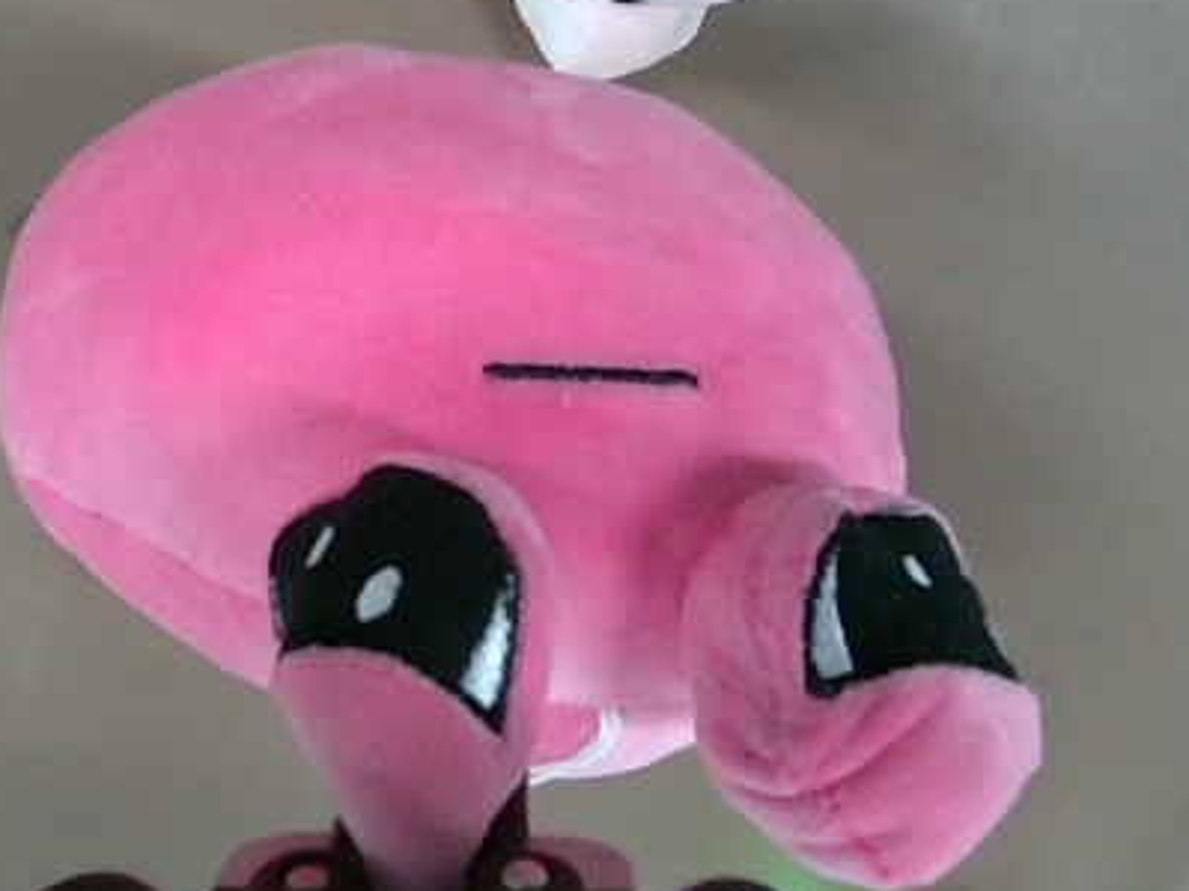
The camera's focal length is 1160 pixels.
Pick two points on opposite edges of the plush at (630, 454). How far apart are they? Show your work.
Physical size ~ 12.5 cm
Edge pixels: (181, 637), (885, 351)
Size in pixels = sqrt((885 - 181)**2 + (637 - 351)**2) = 760 px
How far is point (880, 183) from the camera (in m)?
0.557
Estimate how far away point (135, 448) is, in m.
0.179
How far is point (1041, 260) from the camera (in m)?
0.579
